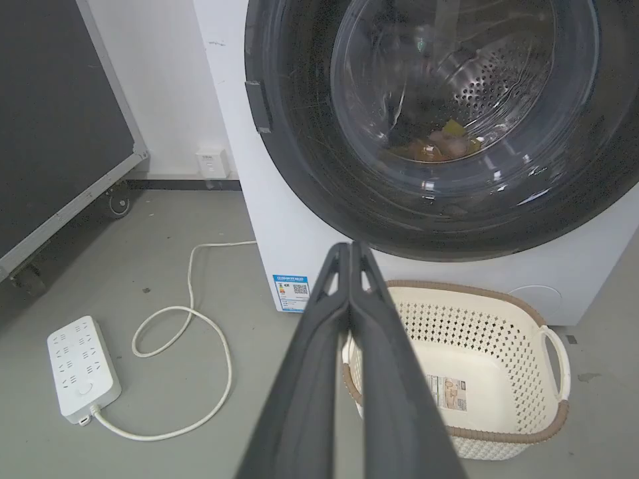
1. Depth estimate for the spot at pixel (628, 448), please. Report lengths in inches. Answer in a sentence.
Measured from the camera, the spot at pixel (628, 448) is 17.8 in away.
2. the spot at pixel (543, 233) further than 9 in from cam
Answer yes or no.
Yes
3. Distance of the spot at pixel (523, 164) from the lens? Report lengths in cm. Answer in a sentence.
The spot at pixel (523, 164) appears at a camera distance of 42.0 cm.
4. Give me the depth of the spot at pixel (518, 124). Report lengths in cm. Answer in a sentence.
In this image, the depth of the spot at pixel (518, 124) is roughly 40.8 cm.
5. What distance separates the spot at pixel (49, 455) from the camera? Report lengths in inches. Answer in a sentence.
From the viewpoint of this photo, the spot at pixel (49, 455) is 23.2 in away.
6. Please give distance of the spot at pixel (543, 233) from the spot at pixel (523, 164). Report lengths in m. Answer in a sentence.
Between the spot at pixel (543, 233) and the spot at pixel (523, 164), the distance is 0.101 m.
